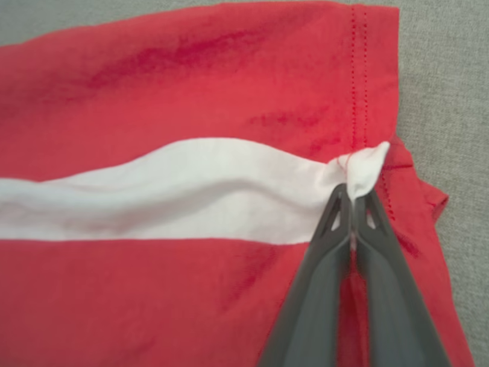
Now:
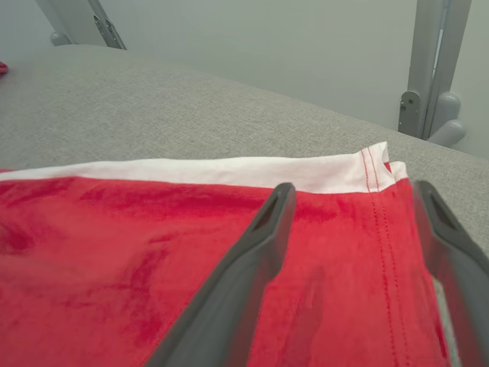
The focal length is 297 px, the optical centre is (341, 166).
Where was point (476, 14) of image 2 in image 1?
out of view
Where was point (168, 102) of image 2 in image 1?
out of view
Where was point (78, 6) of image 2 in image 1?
out of view
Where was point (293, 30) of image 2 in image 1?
out of view
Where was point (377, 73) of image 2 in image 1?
out of view
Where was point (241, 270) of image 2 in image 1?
on the gripper
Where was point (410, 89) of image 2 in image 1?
out of view
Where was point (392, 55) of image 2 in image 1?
out of view
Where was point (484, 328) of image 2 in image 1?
on the gripper
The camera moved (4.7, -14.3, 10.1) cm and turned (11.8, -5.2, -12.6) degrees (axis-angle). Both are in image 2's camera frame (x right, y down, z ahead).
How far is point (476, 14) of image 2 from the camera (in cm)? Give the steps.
Same point in image 1: out of view, so can't triangulate
Estimated depth: about 36.8 cm
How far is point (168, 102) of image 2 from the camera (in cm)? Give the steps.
Same point in image 1: out of view, so can't triangulate
Estimated depth: about 23.9 cm
